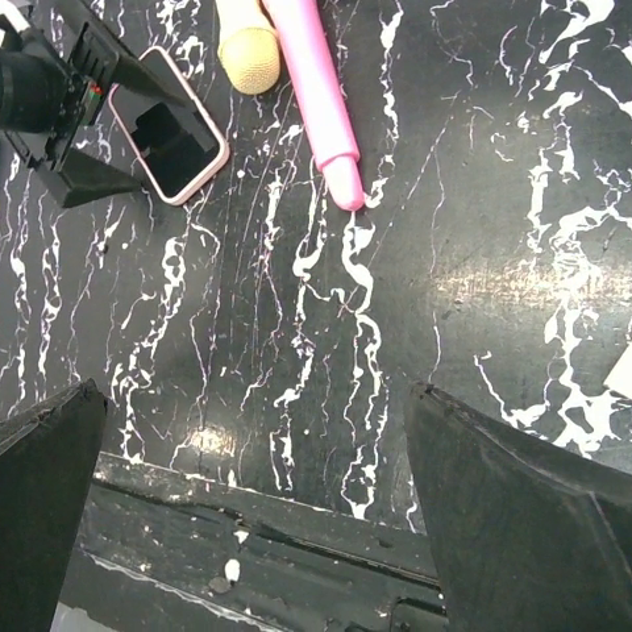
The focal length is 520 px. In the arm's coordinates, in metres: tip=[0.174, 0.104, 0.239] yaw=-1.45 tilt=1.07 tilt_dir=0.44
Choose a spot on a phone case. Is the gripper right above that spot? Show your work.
Phone case: at (220, 161)
Spot straight below the gripper: (424, 385)
Gap right in the picture ≈ -0.158 m
Gap up in the picture ≈ 0.186 m
Picture right, in the arm's axes = (cos(yaw), sin(yaw)) = (cos(-1.45), sin(-1.45)) = (0.121, -0.993)
Picture up, in the arm's axes = (-sin(yaw), cos(yaw)) = (0.993, 0.121)
Move = gap right * picture right + gap up * picture up = -0.158 * (0.121, -0.993) + 0.186 * (0.993, 0.121) = (0.166, 0.179) m
New position = tip + move = (0.174, 0.104) + (0.166, 0.179) = (0.340, 0.283) m
Length of the move = sqrt(0.166^2 + 0.179^2) = 0.244 m
Lined up (within 0.02 m)? 0.244 >= 0.02, so no
